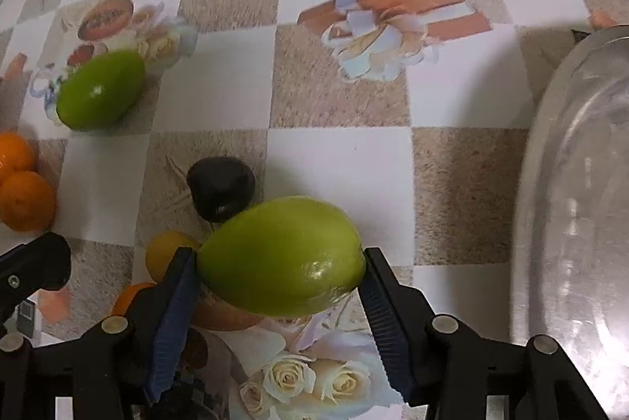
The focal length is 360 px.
Prompt: Jaw opening for the green fruit located at (288, 256) in inches?
Response: 1.4 inches.

